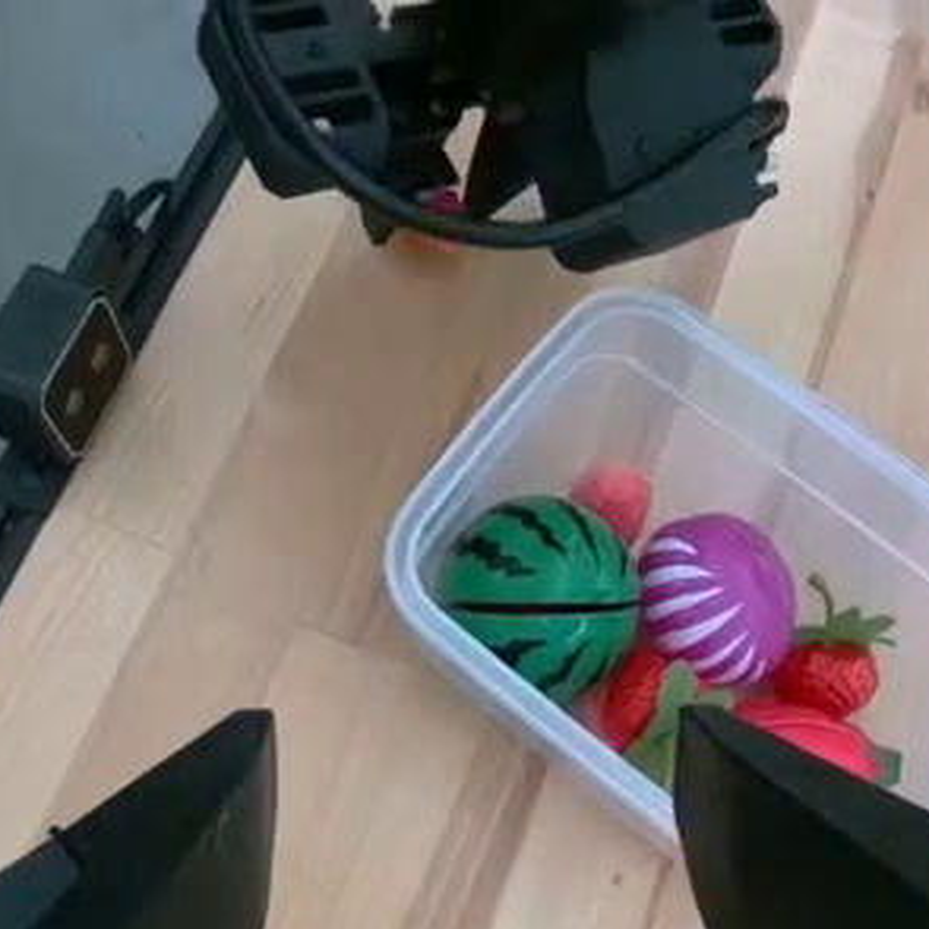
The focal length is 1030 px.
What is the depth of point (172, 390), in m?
0.350
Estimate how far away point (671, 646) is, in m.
0.295
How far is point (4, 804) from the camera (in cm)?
30.7
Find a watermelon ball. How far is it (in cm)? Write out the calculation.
Pixel: (535, 595)
Opposite edges: (475, 523), (623, 655)
Size in pixels = √((623 - 475)² + (655 - 523)²) = 198 px
Actual size ≈ 5.6 cm
Distance = focal length · actual size / size in pixels = 1030 · 5.6 / 198 = 29.1 cm
